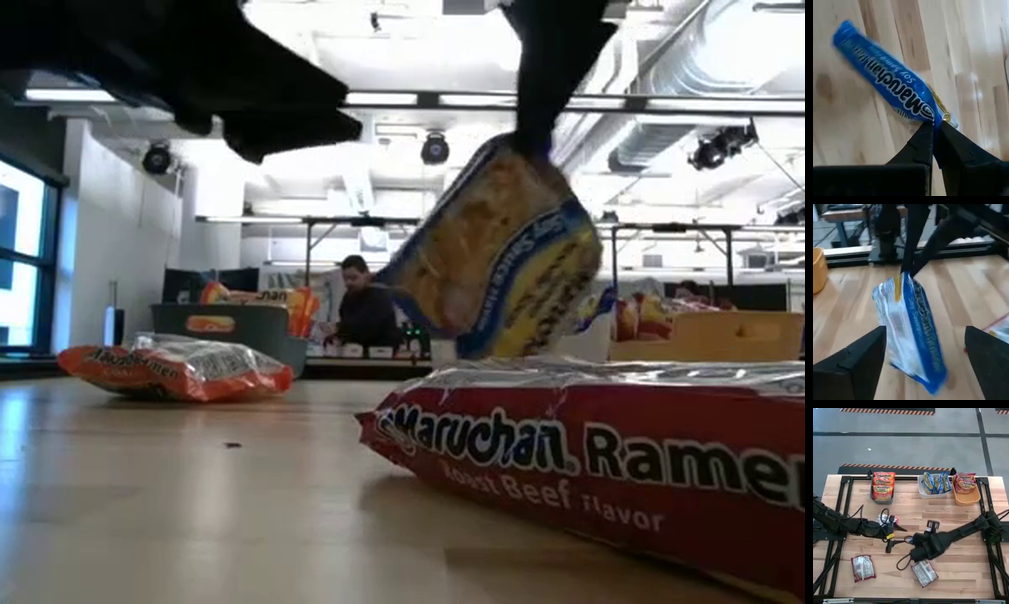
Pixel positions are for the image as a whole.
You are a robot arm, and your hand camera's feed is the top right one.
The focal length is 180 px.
the blue packet at <884, 79> grip opening = 2.4 cm.
